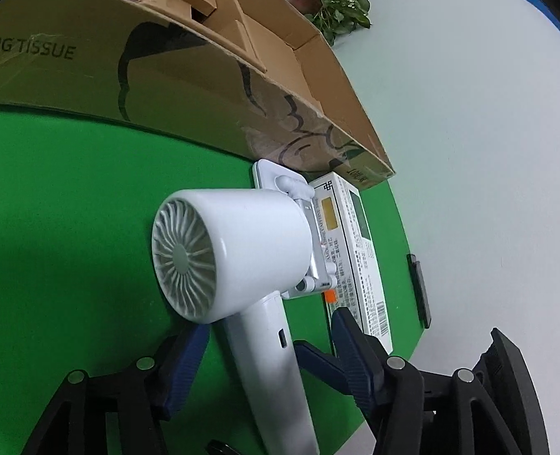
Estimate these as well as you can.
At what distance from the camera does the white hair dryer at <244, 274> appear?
9.7cm
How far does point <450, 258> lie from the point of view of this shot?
56.3cm
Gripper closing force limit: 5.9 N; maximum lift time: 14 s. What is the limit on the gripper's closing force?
The closing force limit is 5.9 N.
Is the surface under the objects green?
Yes, it is green.
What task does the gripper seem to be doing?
Picking up the white hair dryer
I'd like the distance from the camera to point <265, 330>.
11.4cm
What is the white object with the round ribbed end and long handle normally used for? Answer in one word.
Drying
